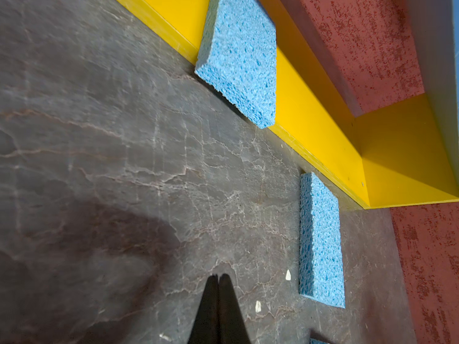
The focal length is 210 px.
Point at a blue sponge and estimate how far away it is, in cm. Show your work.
Position in the image: (321, 258)
Edge pixels: (322, 182), (322, 302)
Span in the image = 302 - 182 = 120 px
True span: about 11.9 cm
Distance = focal length * true span / span in the image = 210 * 11.9 / 120 = 20.8 cm
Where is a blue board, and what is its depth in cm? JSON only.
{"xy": [448, 11], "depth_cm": 11.7}
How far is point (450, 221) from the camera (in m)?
0.568
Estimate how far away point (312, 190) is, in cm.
22.7
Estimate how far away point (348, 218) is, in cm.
33.7
